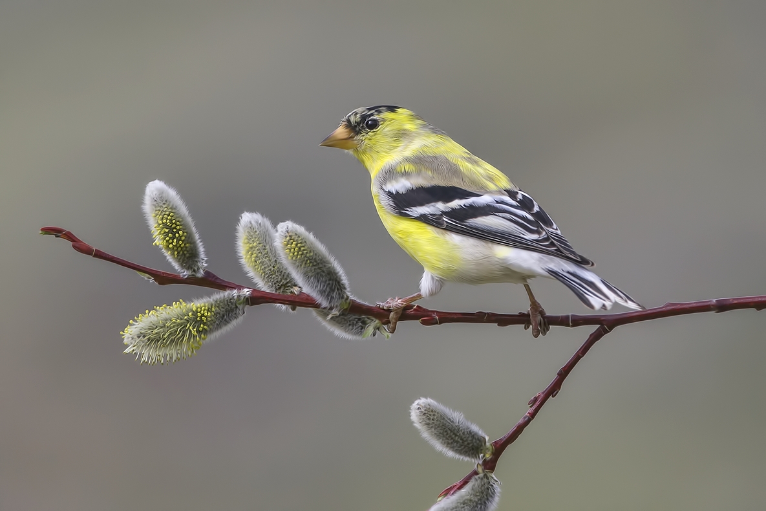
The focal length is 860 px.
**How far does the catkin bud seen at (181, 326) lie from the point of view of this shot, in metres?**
Measured from the camera, the catkin bud seen at (181, 326) is 0.232 m away.

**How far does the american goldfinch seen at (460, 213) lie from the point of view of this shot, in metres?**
Measured from the camera, the american goldfinch seen at (460, 213) is 0.305 m away.

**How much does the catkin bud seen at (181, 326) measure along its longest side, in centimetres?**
Measured along its longest side, the catkin bud seen at (181, 326) is about 3.5 cm.

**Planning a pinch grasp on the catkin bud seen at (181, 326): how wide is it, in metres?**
To fit around the catkin bud seen at (181, 326), the fingers should spread 0.014 m.

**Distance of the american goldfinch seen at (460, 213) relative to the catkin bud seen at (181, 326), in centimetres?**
The catkin bud seen at (181, 326) and the american goldfinch seen at (460, 213) sit about 11.4 cm from each other.

